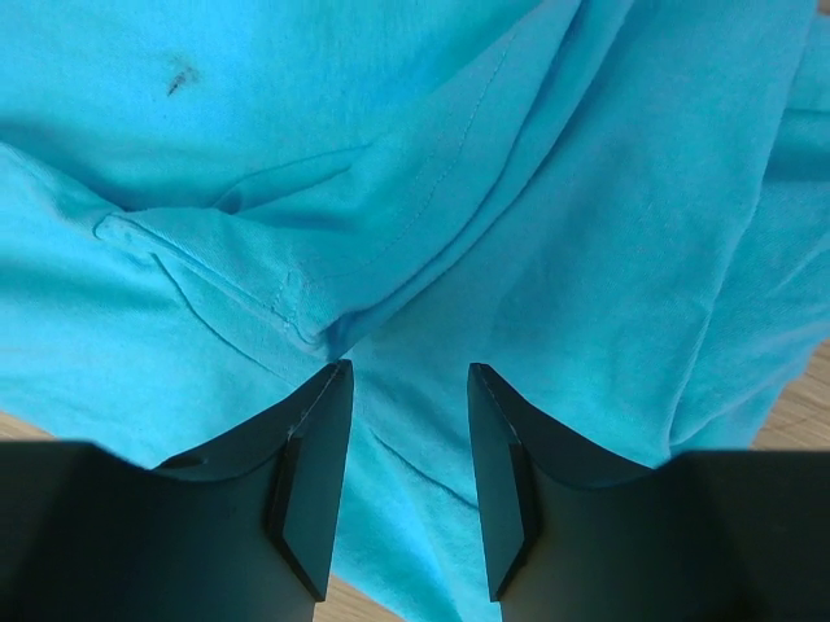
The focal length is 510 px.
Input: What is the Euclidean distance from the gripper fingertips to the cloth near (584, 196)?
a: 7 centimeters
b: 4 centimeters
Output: a: 7 centimeters
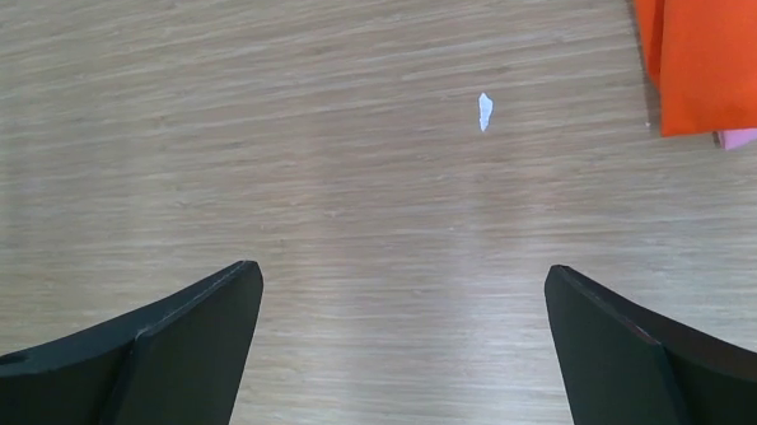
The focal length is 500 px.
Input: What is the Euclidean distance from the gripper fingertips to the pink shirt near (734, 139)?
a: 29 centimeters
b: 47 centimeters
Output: a: 29 centimeters
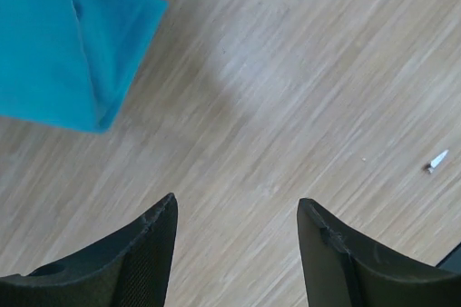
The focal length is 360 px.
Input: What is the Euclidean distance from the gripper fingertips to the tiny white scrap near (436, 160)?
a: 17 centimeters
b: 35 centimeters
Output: a: 17 centimeters
